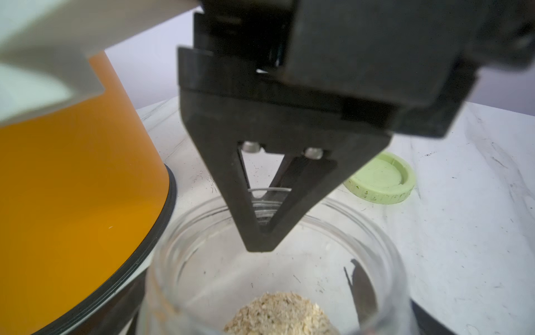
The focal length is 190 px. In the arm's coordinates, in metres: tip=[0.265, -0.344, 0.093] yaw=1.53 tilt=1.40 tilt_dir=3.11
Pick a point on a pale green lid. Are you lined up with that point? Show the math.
Pale green lid: pixel (383, 183)
Where the gripper would land if lowered straight down: (263, 271)
Offset right in the image ≈ 0.137 m
Offset up in the image ≈ 0.119 m
Image right, in the arm's axes = (cos(yaw), sin(yaw)) = (cos(1.53), sin(1.53)) = (0.041, 0.999)
Image up, in the arm's axes = (-sin(yaw), cos(yaw)) = (-0.999, 0.041)
Move = offset right · image right + offset up · image up = 0.137 · (0.041, 0.999) + 0.119 · (-0.999, 0.041) = (-0.113, 0.142) m
Target = tip + move = (0.265, -0.344) + (-0.113, 0.142) = (0.152, -0.202) m
Length of the move = √((-0.113)² + 0.142²) = 0.181 m
Lined up (within 0.02 m)? 0.181 ≥ 0.02, so no
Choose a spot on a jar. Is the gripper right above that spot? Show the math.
Jar: pixel (335, 262)
Where the gripper would land if lowered straight down: (263, 271)
Offset right in the image ≈ 0.059 m
Offset up in the image ≈ 0.039 m
Image right, in the arm's axes = (cos(yaw), sin(yaw)) = (cos(1.53), sin(1.53)) = (0.041, 0.999)
Image up, in the arm's axes = (-sin(yaw), cos(yaw)) = (-0.999, 0.041)
Move = offset right · image right + offset up · image up = 0.059 · (0.041, 0.999) + 0.039 · (-0.999, 0.041) = (-0.037, 0.061) m
Target = tip + move = (0.265, -0.344) + (-0.037, 0.061) = (0.228, -0.283) m
Length of the move = √((-0.037)² + 0.061²) = 0.071 m
Lined up (within 0.02 m)? 0.071 ≥ 0.02, so no
